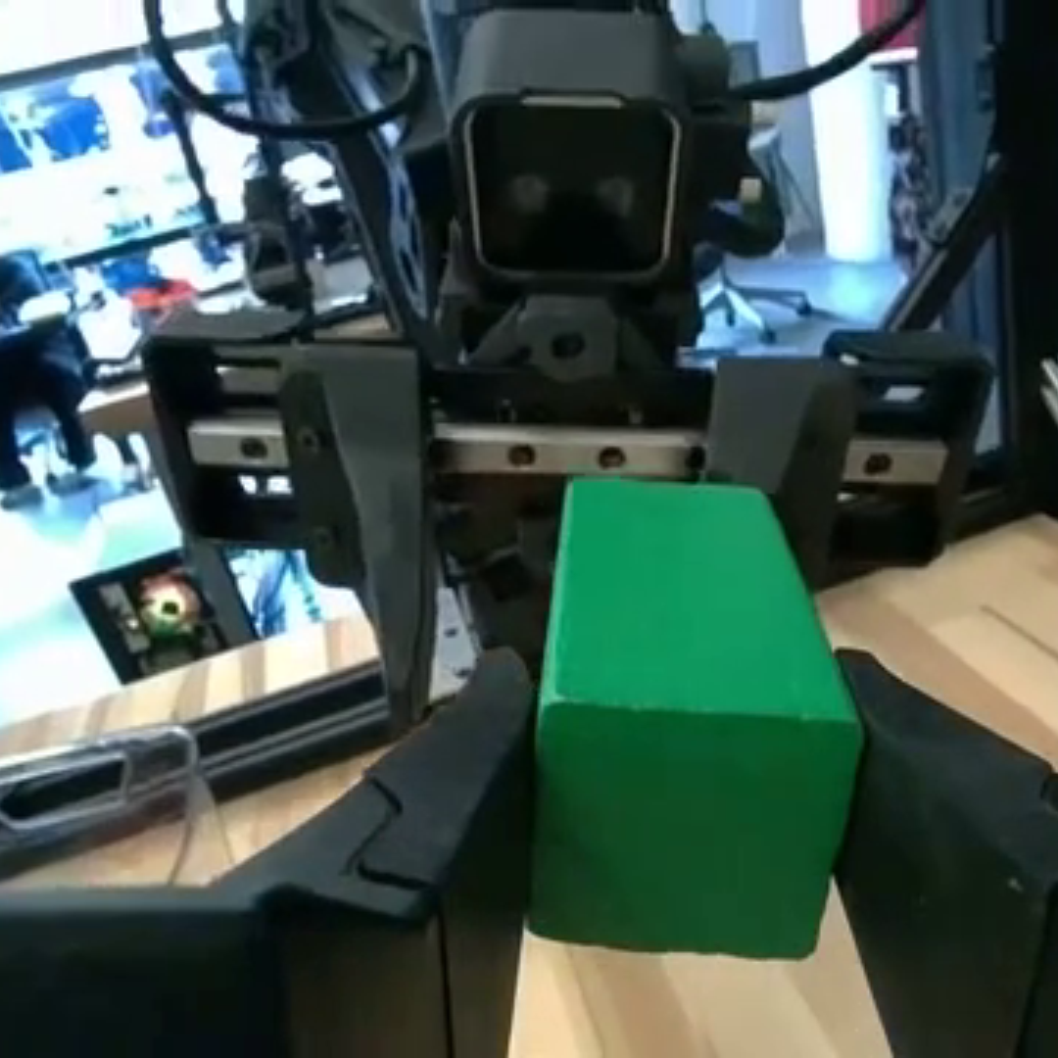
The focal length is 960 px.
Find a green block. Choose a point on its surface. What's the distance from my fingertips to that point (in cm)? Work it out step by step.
Where the fingertips would meet: pixel (670, 705), depth: about 11.0 cm
Green block: pixel (700, 730), depth: about 8.5 cm
Forward = object depth - fingertip depth = 8.5 - 11.0 = -2.5 cm
Right of the fingertips: about 0.0 cm
Down from the fingertips: about -0.2 cm
Straight-line distance = sqrt(forward^2 + right^2 + down^2) = sqrt((-2.5)^2 + 0.0^2 + (-0.2)^2) = 2.5 cm
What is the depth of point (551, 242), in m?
0.212
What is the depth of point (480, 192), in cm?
20.1
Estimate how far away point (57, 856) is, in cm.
53.6
